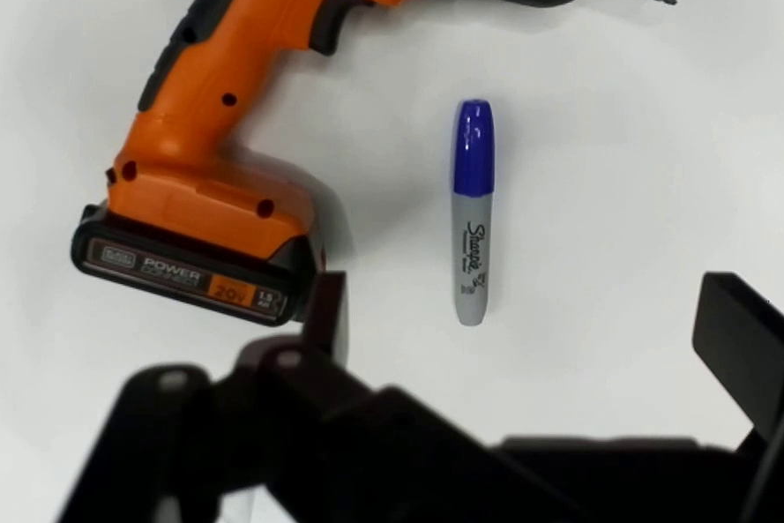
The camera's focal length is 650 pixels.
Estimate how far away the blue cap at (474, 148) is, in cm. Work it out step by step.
True size ~ 5.0 cm
Edge pixels: (474, 100), (474, 197)
Size in the image = 197 - 100 = 97 px
Depth = focal length * true size / size in the image = 650 * 5.0 / 97 = 33.5 cm
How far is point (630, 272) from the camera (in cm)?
38.8
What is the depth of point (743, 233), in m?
0.381
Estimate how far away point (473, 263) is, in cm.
36.2
